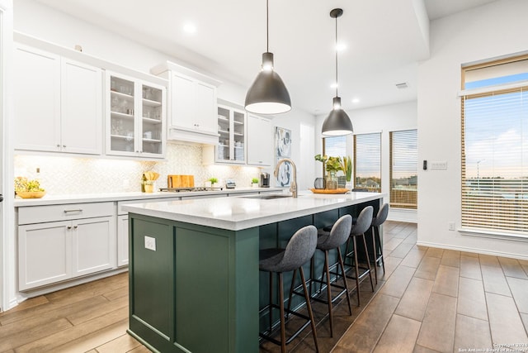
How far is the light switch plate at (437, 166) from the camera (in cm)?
432.8
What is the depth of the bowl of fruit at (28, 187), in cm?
269.9
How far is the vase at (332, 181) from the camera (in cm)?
345.7
